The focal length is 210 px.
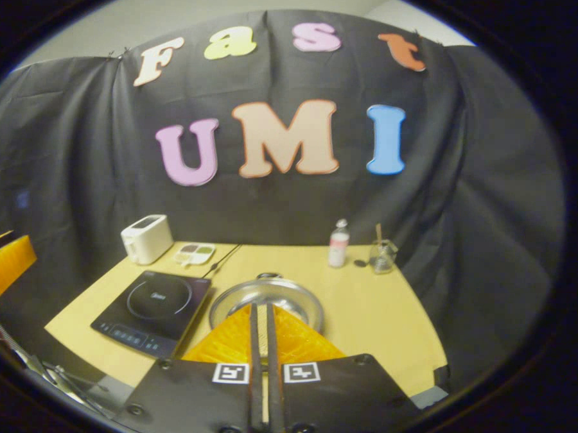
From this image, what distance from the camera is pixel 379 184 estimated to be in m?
0.770

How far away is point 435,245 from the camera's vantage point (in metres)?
0.828

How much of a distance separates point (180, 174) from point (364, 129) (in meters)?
0.760

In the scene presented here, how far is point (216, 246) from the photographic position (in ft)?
2.905

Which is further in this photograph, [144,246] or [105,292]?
[144,246]

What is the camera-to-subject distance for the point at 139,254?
629 mm

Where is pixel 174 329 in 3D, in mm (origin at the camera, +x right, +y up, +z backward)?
(-243, -286, -338)

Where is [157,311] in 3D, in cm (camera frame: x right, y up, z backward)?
(-31.2, -26.6, -37.5)

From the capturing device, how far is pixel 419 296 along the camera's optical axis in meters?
0.869

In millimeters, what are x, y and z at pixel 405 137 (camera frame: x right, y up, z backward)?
(476, 352, -673)

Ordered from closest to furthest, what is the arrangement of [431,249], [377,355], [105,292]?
[377,355], [105,292], [431,249]

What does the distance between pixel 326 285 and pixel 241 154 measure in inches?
24.07

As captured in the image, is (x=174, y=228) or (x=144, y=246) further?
(x=174, y=228)

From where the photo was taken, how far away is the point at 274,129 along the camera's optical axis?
27.23 inches

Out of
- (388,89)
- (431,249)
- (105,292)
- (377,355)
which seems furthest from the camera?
(431,249)

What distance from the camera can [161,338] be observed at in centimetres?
30.0

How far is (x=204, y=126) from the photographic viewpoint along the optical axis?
68.1 cm

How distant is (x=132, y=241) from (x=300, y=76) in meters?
0.948

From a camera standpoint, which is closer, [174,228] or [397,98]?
[397,98]

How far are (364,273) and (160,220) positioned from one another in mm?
866

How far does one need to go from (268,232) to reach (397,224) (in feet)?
1.871

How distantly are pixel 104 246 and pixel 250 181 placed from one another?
0.801 metres

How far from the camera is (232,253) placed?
2.743 ft
